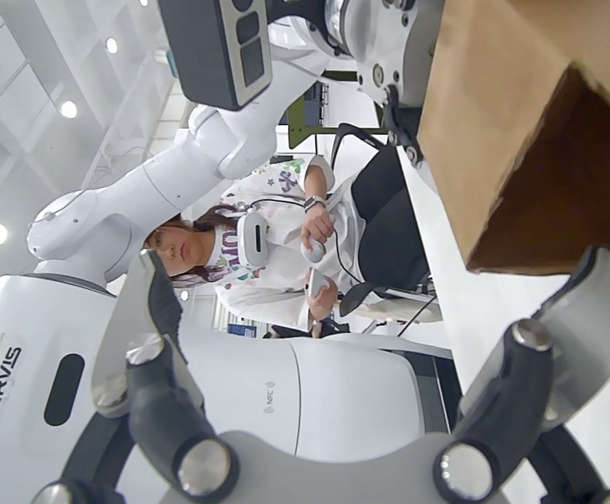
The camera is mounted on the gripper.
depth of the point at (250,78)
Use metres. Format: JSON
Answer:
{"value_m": 0.154}
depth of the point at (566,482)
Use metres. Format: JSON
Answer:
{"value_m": 0.068}
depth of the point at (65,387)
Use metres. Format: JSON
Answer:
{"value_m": 0.383}
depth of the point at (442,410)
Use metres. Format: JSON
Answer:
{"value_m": 0.579}
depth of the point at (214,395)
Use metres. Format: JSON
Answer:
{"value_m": 0.452}
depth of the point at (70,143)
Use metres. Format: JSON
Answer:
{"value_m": 5.015}
